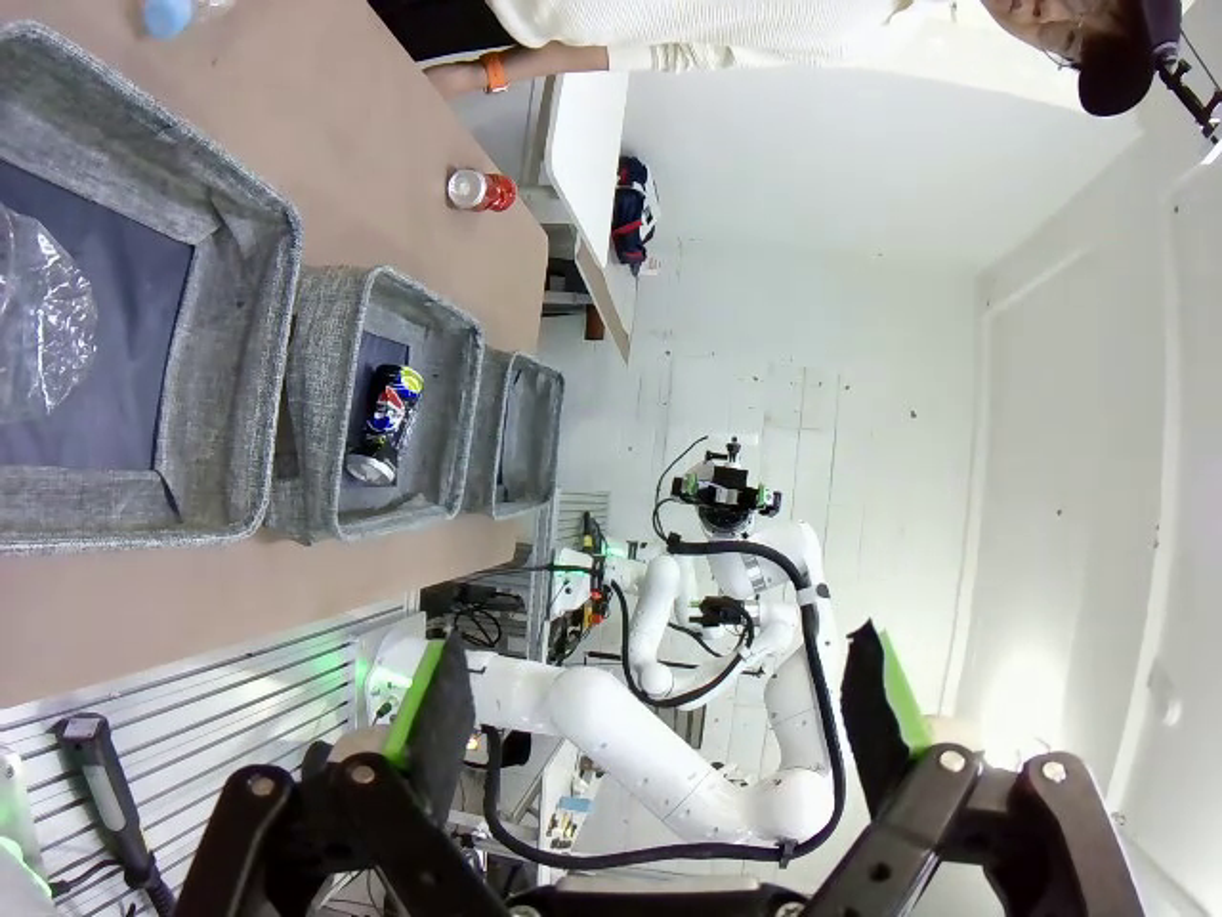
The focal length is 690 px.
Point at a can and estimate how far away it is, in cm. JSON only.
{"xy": [396, 386], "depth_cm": 65.3}
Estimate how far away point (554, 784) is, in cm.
221.6
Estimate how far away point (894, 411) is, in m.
3.454
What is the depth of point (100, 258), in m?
0.315
